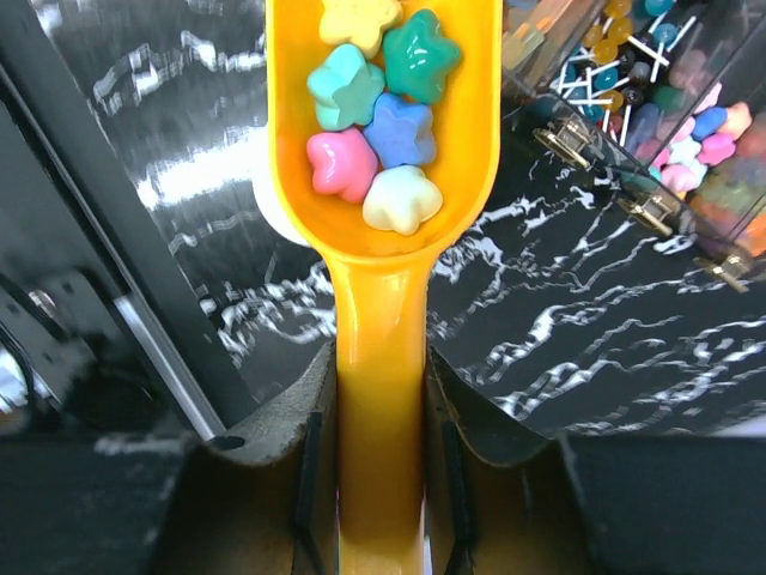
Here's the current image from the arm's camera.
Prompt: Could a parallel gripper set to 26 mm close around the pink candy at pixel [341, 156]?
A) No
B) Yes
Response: B) Yes

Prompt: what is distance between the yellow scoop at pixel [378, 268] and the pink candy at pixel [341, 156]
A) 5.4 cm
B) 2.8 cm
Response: B) 2.8 cm

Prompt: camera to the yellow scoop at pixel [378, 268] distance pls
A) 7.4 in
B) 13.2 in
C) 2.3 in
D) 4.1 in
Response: D) 4.1 in

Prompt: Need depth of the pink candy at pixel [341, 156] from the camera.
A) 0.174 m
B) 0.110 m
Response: B) 0.110 m

